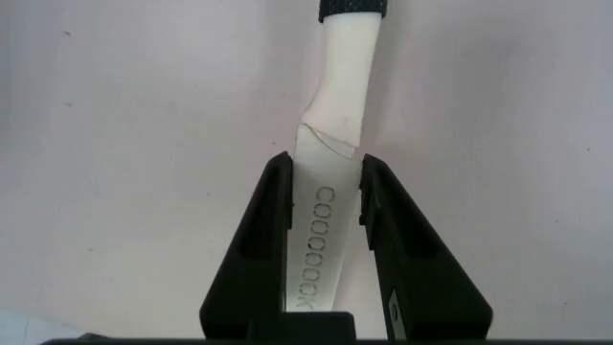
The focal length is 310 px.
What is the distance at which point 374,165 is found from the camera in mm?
115

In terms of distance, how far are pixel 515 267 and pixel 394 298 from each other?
122 mm

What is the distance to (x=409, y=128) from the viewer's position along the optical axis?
14.9cm

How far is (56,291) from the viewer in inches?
7.27

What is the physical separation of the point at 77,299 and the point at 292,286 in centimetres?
13.9

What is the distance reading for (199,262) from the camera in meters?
0.172

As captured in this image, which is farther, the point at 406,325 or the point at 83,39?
the point at 83,39

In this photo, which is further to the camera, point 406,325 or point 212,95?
point 212,95

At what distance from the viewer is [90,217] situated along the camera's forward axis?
0.561 feet

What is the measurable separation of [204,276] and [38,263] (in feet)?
0.326

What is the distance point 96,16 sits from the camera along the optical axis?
0.485ft

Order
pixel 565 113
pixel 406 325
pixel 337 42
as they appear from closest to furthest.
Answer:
pixel 406 325, pixel 337 42, pixel 565 113

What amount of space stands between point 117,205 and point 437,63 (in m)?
0.178

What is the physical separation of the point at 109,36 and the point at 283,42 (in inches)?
3.32

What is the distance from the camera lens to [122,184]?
165mm

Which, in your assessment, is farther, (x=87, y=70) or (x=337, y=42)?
(x=87, y=70)

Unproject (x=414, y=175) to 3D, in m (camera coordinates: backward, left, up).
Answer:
(-0.153, -0.054, -0.002)

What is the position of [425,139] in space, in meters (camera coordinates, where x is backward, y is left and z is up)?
(-0.149, -0.058, 0.016)

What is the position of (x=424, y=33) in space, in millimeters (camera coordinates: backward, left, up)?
(-140, -54, 63)

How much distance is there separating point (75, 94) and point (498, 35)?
205 mm

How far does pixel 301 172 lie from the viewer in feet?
0.394

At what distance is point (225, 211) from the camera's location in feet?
0.540

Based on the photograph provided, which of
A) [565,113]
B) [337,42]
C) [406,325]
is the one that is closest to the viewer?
[406,325]
